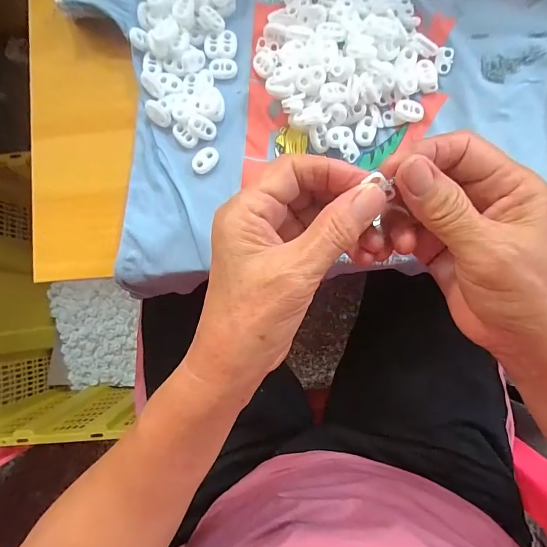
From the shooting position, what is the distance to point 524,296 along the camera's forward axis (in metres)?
0.172

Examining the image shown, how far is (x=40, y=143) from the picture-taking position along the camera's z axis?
305 mm

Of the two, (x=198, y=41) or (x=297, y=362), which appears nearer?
(x=198, y=41)

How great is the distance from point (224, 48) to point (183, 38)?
33 millimetres

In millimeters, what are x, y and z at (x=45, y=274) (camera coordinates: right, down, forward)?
(-190, 1, 306)

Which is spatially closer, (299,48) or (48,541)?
(48,541)

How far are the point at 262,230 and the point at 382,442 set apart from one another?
0.984 feet

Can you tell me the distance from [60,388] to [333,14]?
2.779 ft

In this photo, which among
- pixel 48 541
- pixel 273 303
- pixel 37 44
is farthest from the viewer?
pixel 37 44

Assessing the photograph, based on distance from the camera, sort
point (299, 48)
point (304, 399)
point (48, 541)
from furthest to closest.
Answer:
point (304, 399) → point (299, 48) → point (48, 541)

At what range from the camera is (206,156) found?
0.938 feet

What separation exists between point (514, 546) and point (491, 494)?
4.1cm

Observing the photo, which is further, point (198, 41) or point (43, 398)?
point (43, 398)

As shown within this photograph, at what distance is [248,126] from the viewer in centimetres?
29.2

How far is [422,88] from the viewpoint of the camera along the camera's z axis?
279 mm

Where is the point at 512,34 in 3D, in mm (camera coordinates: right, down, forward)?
(184, -184, 281)

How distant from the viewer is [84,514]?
22.3cm

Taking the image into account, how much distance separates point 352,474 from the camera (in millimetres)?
328

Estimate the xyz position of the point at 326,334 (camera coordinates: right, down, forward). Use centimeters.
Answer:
(11.5, 13.3, 80.1)

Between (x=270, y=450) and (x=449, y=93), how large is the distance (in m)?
0.368

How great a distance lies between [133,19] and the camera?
29.3 cm

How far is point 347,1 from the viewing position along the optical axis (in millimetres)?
274

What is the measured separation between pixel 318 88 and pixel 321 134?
3.2 centimetres
